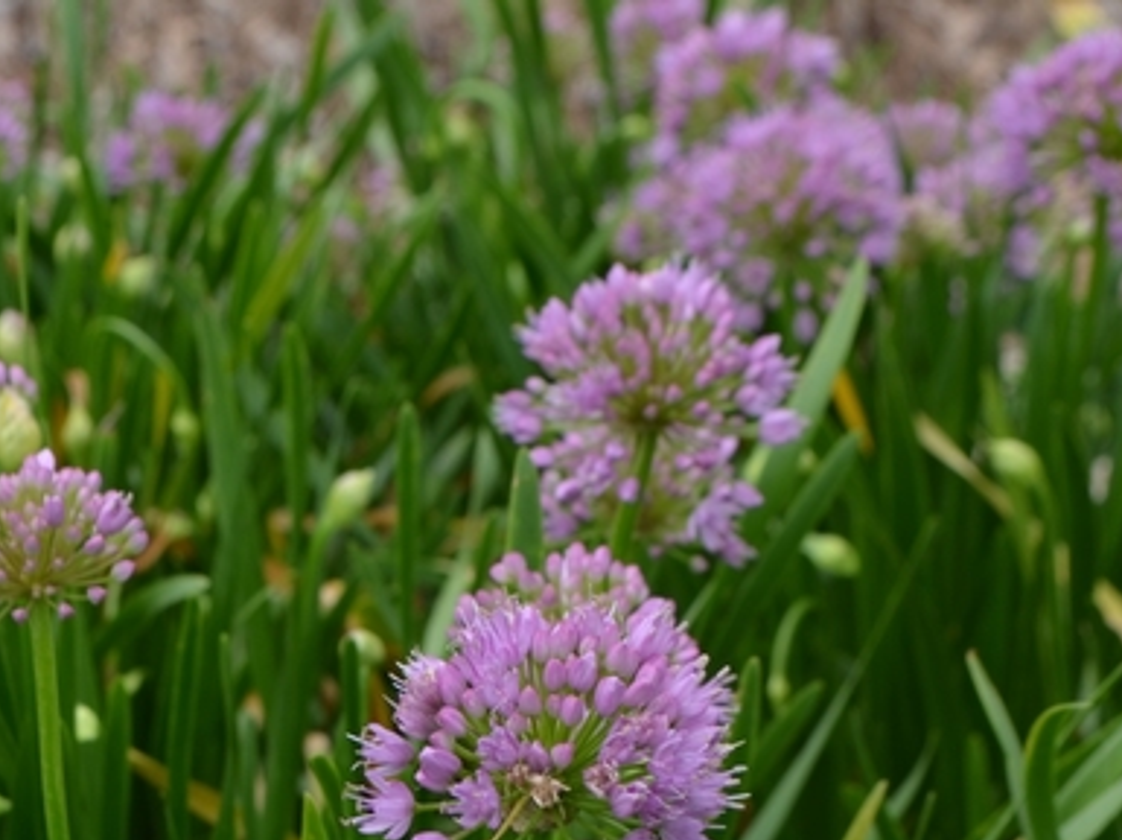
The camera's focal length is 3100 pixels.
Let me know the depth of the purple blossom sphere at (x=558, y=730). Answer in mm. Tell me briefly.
About 405 mm from the camera.
